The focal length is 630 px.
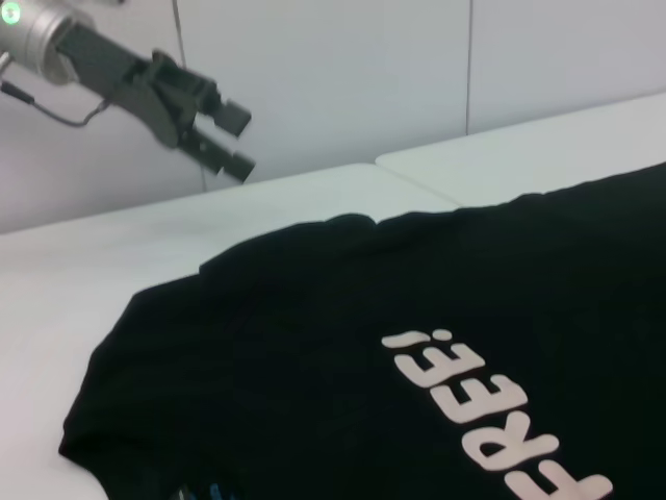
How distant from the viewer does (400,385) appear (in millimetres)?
395

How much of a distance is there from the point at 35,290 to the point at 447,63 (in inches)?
24.71

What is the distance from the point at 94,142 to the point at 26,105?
83 mm

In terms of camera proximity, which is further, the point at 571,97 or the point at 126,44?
the point at 571,97

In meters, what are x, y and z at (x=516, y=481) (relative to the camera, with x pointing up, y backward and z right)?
(-0.115, -0.318, 0.089)

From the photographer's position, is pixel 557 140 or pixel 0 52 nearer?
pixel 0 52

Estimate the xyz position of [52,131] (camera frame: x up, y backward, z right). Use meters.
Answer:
(0.142, -0.758, -0.342)

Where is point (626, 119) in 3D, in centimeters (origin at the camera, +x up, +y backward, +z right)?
(19.8, -95.9, 43.3)

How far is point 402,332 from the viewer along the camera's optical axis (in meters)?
0.45

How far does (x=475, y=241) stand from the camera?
586 mm

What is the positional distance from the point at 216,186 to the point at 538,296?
0.50 metres

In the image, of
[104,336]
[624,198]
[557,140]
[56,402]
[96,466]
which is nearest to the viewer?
[96,466]

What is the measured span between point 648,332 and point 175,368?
322 millimetres

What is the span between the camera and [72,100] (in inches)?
29.62

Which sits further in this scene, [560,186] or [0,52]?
[560,186]

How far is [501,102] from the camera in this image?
38.32 inches

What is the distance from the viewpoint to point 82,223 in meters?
0.72

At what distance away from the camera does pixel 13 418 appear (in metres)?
0.40

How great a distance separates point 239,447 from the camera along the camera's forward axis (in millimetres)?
353

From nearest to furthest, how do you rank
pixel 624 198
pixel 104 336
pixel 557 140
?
1. pixel 104 336
2. pixel 624 198
3. pixel 557 140

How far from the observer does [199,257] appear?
0.61 m

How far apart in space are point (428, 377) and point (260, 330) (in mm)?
131

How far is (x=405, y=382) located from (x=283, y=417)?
0.08 meters
